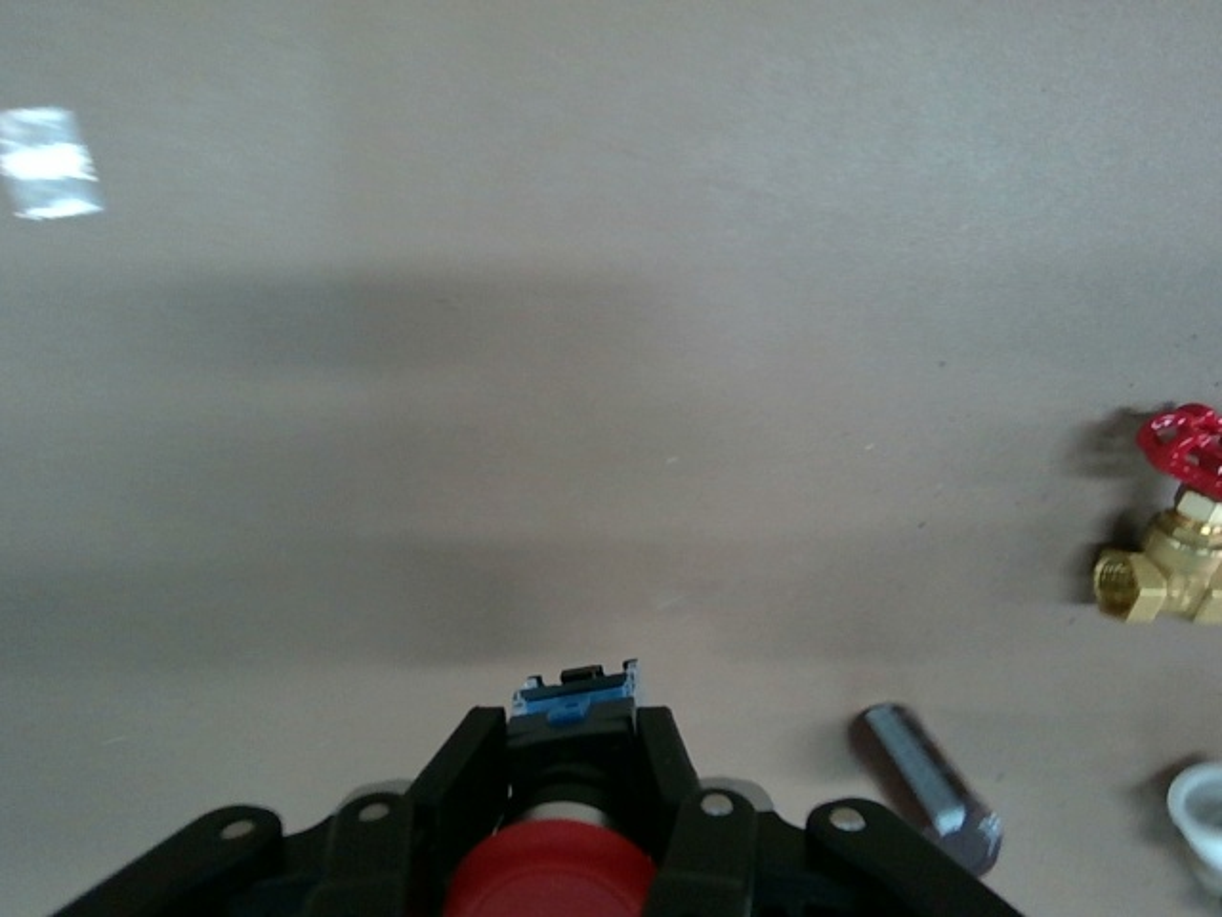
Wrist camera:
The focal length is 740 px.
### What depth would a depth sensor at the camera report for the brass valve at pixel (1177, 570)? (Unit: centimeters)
approx. 24.6 cm

